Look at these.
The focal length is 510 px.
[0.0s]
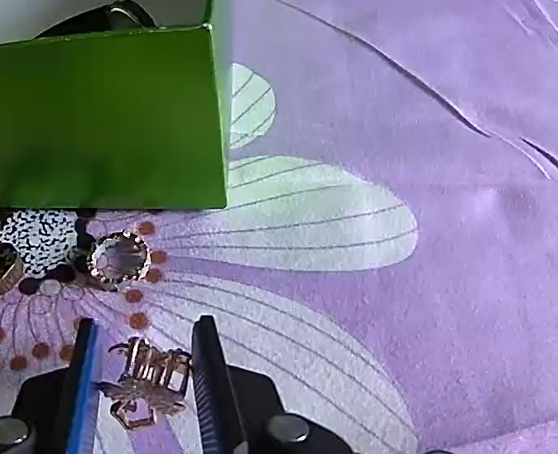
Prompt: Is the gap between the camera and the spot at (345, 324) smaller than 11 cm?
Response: no

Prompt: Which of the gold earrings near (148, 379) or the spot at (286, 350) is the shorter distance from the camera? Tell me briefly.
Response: It's the gold earrings near (148, 379).

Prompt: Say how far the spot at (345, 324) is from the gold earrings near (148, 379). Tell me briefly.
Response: My estimate is 6.8 cm.

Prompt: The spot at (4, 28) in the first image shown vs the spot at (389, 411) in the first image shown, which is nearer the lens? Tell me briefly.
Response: The spot at (389, 411) in the first image shown, by the look of it.

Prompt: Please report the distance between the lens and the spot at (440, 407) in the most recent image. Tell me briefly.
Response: 14.0 cm or so.

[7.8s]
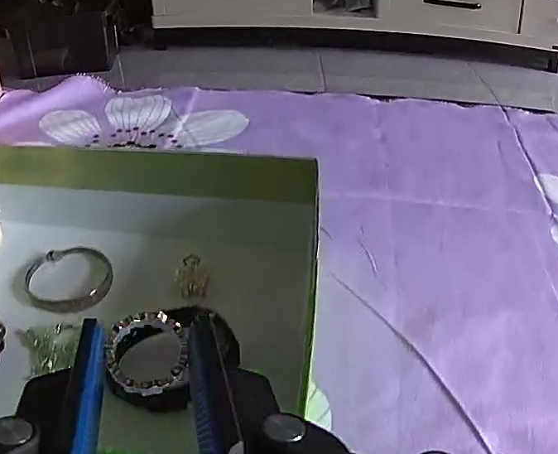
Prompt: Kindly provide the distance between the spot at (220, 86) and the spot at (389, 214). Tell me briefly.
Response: It's about 132.8 cm.

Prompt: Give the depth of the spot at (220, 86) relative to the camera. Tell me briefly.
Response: Roughly 161.3 cm from the viewpoint.

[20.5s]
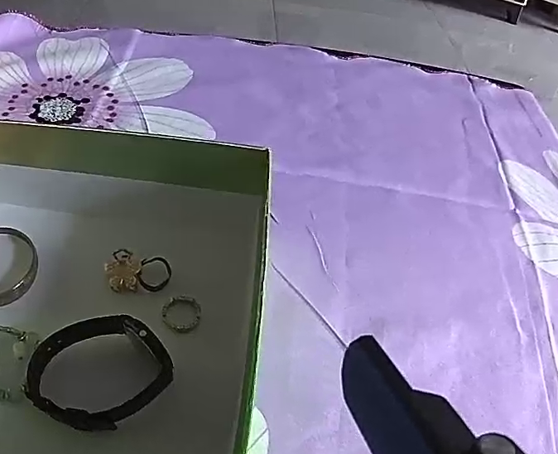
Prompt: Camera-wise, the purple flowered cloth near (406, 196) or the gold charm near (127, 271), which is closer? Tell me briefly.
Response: The gold charm is closer to the camera.

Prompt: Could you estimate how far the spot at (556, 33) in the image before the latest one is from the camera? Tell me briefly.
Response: It's 173.8 cm away.

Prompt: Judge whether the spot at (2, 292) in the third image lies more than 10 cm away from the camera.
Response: yes

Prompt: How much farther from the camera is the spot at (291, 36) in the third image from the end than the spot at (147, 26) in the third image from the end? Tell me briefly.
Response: It's 4.4 cm deeper.

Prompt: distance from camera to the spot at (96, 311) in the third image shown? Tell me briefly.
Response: 27.0 cm, roughly.

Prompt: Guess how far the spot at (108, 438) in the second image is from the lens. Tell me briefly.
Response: I'd say 23.3 cm.

